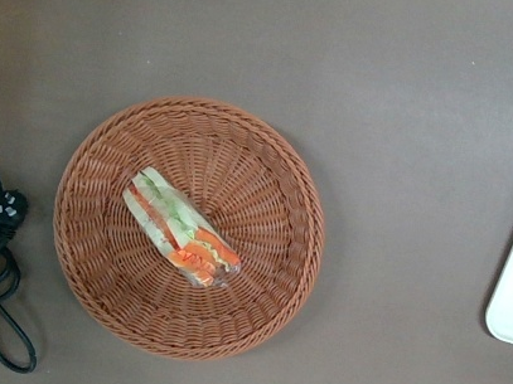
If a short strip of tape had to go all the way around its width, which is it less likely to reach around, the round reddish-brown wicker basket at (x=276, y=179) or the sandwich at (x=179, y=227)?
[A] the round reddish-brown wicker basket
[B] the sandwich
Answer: A
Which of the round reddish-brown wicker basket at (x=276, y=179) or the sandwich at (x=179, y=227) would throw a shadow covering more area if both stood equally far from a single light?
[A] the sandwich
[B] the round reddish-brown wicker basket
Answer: B
